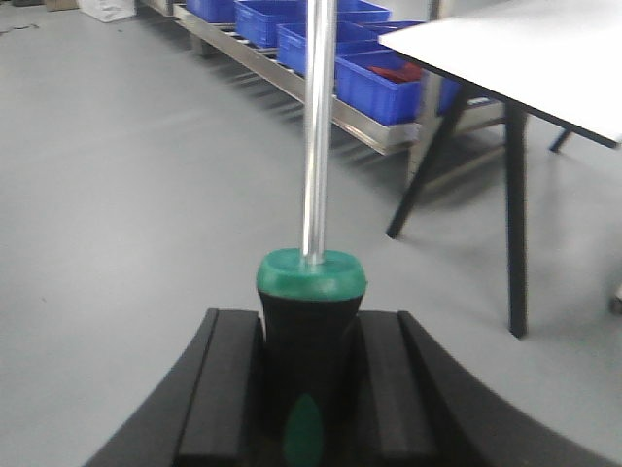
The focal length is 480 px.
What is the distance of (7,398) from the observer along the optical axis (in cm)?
128.6

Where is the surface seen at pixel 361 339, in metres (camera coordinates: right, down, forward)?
(0.011, 0.027, 0.105)

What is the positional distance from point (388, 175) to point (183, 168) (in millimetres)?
920

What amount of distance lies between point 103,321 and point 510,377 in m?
1.206

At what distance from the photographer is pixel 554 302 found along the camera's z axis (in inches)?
60.83

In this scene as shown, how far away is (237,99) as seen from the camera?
8.946ft

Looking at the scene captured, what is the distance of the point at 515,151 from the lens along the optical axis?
3.973ft

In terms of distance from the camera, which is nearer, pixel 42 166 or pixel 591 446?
pixel 591 446

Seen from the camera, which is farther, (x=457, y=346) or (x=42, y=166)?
(x=42, y=166)

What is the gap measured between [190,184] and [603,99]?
1546mm

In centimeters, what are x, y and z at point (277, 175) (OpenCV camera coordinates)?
(-14.7, -18.2, 213.1)

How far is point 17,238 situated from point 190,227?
2.060 ft

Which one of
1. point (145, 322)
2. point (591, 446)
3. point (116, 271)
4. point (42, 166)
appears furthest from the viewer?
point (42, 166)

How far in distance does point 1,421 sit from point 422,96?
1.569m

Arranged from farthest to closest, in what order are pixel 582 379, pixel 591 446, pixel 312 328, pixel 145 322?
pixel 145 322
pixel 582 379
pixel 591 446
pixel 312 328

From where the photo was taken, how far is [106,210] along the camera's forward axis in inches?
75.91

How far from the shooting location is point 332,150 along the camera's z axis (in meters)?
2.279

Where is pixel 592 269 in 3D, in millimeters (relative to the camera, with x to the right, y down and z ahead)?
(963, 183, 1657)

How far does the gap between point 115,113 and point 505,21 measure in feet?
6.529

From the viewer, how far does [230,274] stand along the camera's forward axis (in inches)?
64.99

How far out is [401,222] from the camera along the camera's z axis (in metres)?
1.723

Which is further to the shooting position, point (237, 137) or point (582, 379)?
point (237, 137)

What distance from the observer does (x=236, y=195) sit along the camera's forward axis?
79.28 inches
